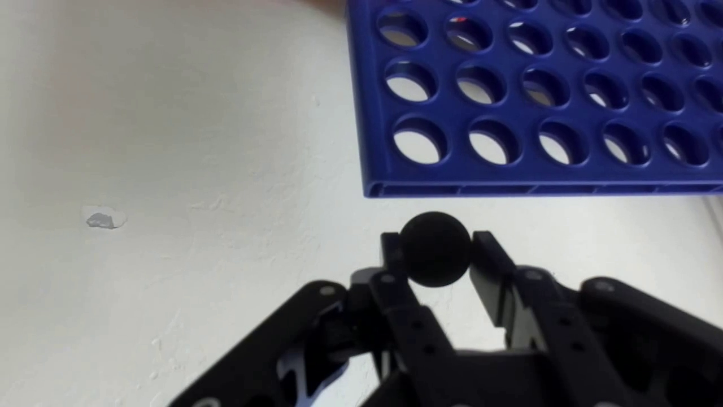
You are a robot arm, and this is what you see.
The black chip seen at (435, 251) is how far from the camera? Roughly is fine.
=> roughly 16 cm
Pixel (373, 204) is how far from the camera? Roughly is fine.
=> roughly 35 cm
Pixel (649, 208) is how far from the camera? Roughly is fine.
=> roughly 73 cm
Pixel (319, 76) is how far from the camera? Roughly is fine.
=> roughly 36 cm
Pixel (396, 223) is how far from the camera? Roughly is fine.
=> roughly 36 cm
Pixel (455, 65) is how far from the camera? Roughly is fine.
=> roughly 19 cm
I want to know how far pixel (83, 96) is from the camera. Roughly is fine.
=> roughly 25 cm
i need the depth for pixel (547, 48)
Roughly is fine.
=> roughly 21 cm
